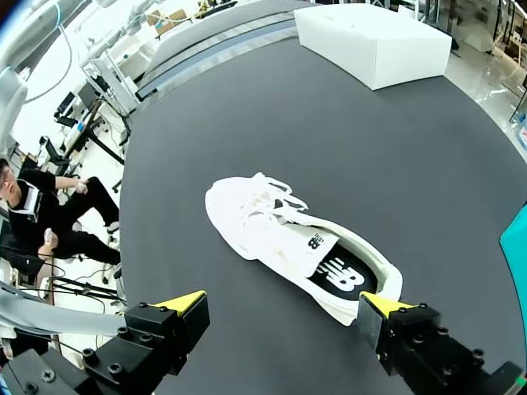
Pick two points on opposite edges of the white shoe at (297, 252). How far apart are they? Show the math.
Physical size ≈ 6.9 cm
Edges: (282, 275), (321, 219)
Size in pixels = √((321 - 282)² + (275 - 219)²) = 68 px
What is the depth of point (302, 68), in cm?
46.5
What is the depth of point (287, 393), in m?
0.22
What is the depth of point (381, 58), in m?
0.30
